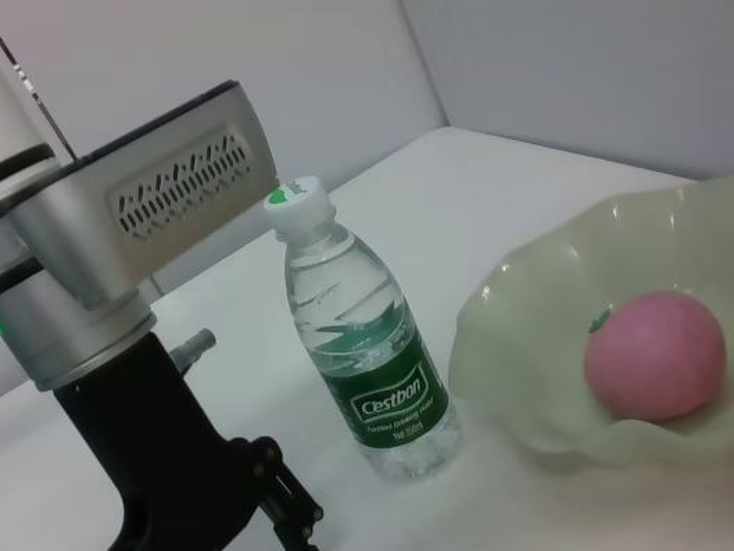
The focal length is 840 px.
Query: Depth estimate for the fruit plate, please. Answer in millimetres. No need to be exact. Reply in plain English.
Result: Close to 503 mm.
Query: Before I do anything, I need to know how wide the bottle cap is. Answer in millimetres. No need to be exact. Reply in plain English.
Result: Just about 31 mm.
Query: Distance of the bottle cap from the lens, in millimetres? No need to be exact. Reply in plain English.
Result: Depth: 402 mm.
